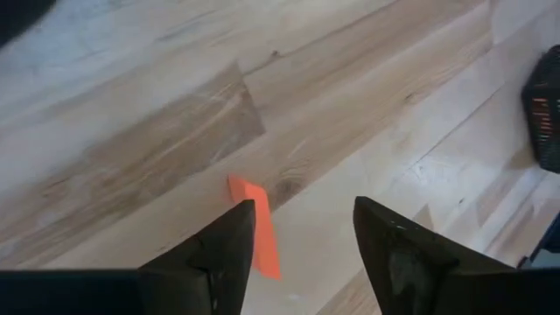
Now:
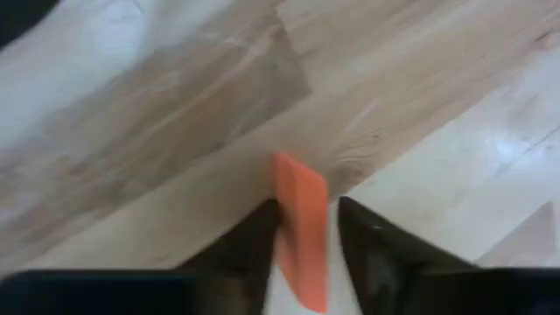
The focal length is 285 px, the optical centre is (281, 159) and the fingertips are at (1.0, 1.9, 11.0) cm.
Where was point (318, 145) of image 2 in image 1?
[270, 166]
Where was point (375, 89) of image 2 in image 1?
[304, 131]
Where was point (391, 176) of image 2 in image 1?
[320, 187]
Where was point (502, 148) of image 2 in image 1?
[391, 167]
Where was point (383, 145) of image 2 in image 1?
[313, 166]
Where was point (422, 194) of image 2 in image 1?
[338, 199]
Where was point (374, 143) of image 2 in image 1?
[307, 165]
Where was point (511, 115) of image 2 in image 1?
[395, 146]
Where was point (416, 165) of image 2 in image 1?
[333, 180]
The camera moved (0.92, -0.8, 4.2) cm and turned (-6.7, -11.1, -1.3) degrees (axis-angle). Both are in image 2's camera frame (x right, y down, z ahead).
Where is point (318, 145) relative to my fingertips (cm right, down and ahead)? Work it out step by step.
Match in image 1: (270, 166)
Lens distortion: small, but the shift is too small to rely on once the turn is undone
Depth ≈ 9.0 cm
Right of the camera = (x - centre x) * depth / focal length = (318 - 281) * 9.0 / 285 = 1.2 cm
Down from the camera = (y - centre y) * depth / focal length = (145 - 159) * 9.0 / 285 = -0.4 cm
From the fingertips = (right, down, depth) - fingertips = (1.2, -0.4, 9.0) - (1.0, 1.9, 11.0) = (0.2, -2.3, -2.0) cm
Would the fingertips close on that exact spot? no
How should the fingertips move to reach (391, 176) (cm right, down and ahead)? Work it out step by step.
Match in image 1: (320, 187)
Lens distortion: small
Without the rotation = (320, 187) rotated by (6.7, 11.1, 1.3) degrees = (378, 156)
Disparity in y = 156 - 176 = -20 px
Pixels from centre = 156 - 159 = -3 px
Depth = (focal length * move down - pixels from centre * move ahead) / disparity = (285 * (-0.8) - (-3) * 4.2) / (-20) = (-228 - (-12.6)) / (-20) = -215.4 / (-20) = 10.8 cm
Right of the camera = (x - centre x) * depth / focal length = (391 - 281) * 10.8 / 285 = 4.2 cm
Down from the camera = (y - centre y) * depth / focal length = (176 - 159) * 10.8 / 285 = 0.6 cm
From the fingertips = (right, down, depth) - fingertips = (4.2, 0.6, 10.8) - (1.0, 1.9, 11.0) = (3.2, -1.3, -0.2) cm
Would the fingertips close on that exact spot? maybe
